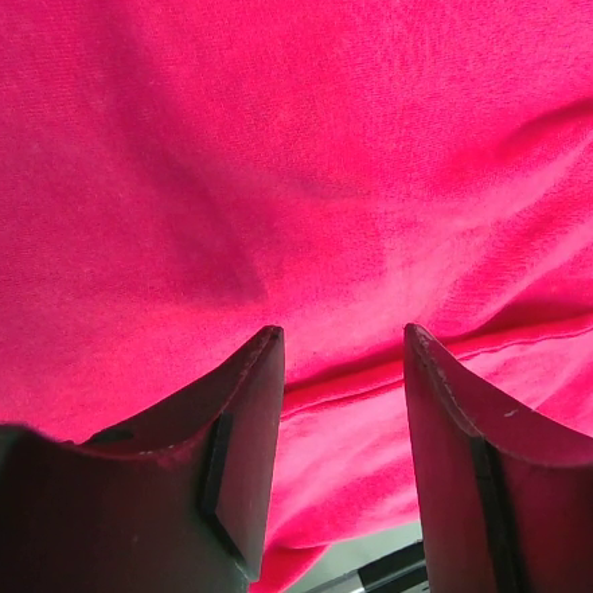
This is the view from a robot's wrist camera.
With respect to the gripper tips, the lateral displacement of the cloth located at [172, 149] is 3.7 cm left.
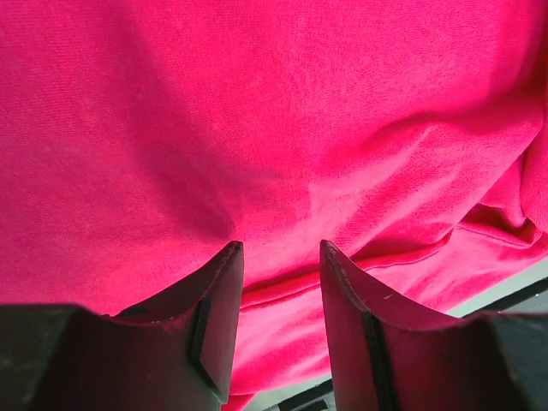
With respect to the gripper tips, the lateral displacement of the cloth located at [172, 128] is 3.5 cm left.
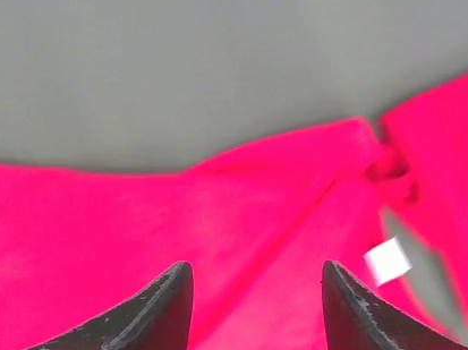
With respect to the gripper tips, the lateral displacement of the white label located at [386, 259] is 9.1 cm right.
